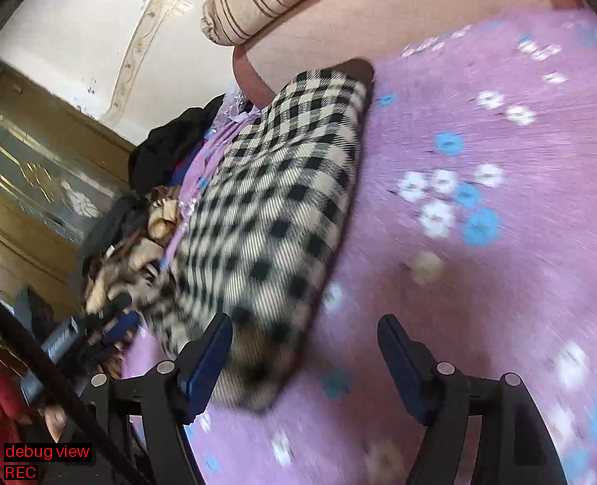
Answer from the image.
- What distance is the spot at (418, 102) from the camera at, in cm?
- Roughly 20.7 cm
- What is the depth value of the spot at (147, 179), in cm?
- Roughly 70.1 cm
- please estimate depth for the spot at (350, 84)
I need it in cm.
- Roughly 22.5 cm
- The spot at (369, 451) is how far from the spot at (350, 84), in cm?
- Roughly 31.2 cm
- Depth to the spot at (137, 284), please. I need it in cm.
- Roughly 46.5 cm
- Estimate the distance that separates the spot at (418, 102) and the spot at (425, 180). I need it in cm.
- Roughly 11.0 cm
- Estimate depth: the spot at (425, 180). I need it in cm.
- Roughly 16.6 cm
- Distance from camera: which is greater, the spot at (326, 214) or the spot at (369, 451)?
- The spot at (326, 214)
